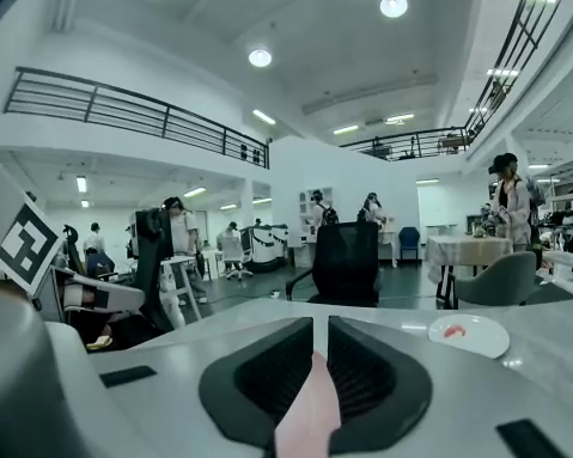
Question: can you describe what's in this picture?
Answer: a black gripper holds something pink over a table in a big white room with railings up above, where several people are standing around among tables and chairs.

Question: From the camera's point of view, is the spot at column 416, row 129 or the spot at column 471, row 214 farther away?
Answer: the spot at column 416, row 129

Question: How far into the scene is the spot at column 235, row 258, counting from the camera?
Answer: approximately 3.4 m

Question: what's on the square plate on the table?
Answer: the plate is actually round, and it has a small reddish-pink thing on it.

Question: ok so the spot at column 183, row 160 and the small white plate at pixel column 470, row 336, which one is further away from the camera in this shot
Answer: the spot at column 183, row 160

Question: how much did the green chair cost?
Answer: can't tell from a photo

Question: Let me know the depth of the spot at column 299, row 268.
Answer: approximately 3.9 m

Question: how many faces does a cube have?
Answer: six faces

